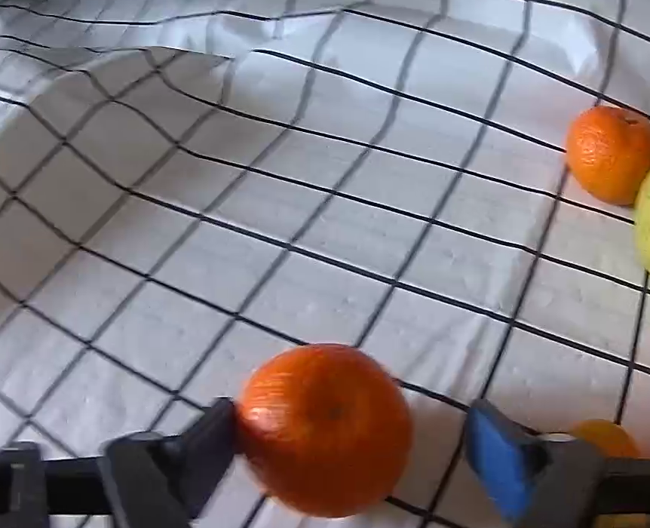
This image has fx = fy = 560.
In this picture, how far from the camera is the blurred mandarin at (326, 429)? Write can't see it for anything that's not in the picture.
13.5 centimeters

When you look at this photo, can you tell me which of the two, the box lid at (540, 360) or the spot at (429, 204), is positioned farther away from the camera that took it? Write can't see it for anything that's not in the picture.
can't see it

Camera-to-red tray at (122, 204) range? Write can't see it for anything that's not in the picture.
can't see it

